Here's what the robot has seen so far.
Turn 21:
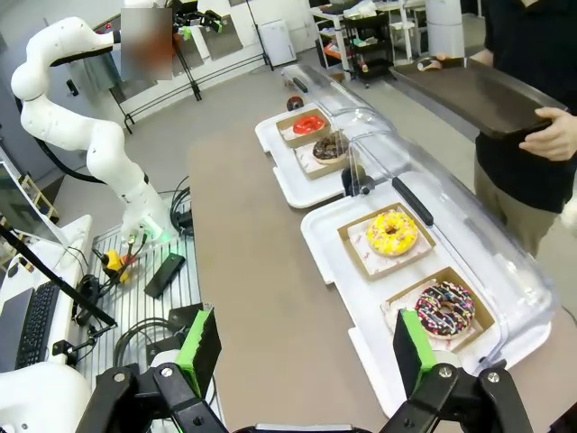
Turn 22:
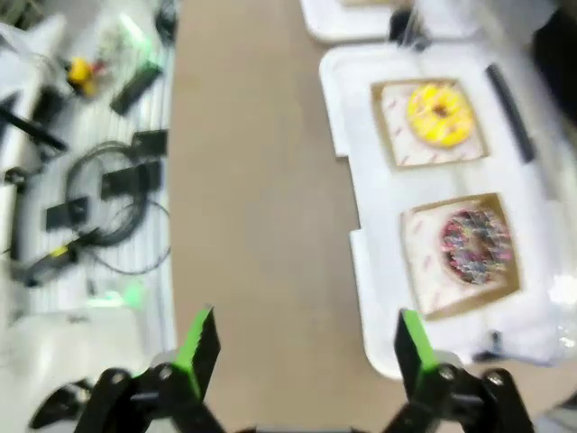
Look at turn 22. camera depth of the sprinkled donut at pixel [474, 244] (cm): 34.9
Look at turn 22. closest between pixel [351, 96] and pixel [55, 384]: pixel [55, 384]
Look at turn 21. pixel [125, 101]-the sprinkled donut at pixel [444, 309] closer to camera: sprinkled donut at pixel [444, 309]
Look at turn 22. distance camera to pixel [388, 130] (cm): 42.6
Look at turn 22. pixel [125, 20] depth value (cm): 64.1
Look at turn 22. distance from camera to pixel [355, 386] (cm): 37.1
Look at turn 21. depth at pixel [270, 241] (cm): 70.6
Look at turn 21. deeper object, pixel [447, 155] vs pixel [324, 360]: pixel [447, 155]
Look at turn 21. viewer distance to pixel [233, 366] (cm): 53.2
